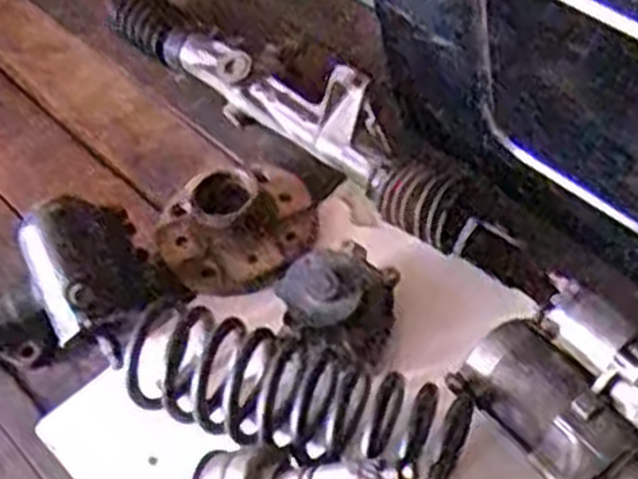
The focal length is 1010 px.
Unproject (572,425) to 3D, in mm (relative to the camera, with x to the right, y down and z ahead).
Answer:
(173, 127, 676)

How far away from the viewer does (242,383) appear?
0.76m

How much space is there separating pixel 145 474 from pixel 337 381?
17.8 cm

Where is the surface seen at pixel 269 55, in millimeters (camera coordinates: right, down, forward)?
(-47, -175, 969)

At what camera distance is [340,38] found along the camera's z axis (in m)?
0.92

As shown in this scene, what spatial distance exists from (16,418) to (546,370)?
1.415 ft

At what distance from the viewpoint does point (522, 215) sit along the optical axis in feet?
2.69

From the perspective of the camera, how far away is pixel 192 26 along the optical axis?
40.22 inches

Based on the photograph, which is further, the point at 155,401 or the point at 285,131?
the point at 285,131

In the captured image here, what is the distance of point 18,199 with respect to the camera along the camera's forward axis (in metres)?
1.01

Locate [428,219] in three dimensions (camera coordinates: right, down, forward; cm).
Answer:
(9.2, -1.7, 84.8)

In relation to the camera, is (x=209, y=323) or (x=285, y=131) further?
(x=285, y=131)

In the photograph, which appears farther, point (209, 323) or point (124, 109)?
point (124, 109)

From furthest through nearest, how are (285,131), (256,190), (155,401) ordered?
(285,131), (256,190), (155,401)

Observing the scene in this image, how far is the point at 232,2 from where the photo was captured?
100.3 cm

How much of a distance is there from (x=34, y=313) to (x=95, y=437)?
4.64 inches

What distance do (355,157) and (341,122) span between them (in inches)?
1.42

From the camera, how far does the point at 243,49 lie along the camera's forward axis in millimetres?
978

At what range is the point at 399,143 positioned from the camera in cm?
86.9

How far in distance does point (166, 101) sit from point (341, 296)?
0.36 meters

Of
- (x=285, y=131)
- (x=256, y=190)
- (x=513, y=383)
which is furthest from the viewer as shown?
(x=285, y=131)

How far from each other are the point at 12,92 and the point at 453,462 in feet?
2.08

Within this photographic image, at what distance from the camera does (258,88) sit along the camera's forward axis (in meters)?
0.97
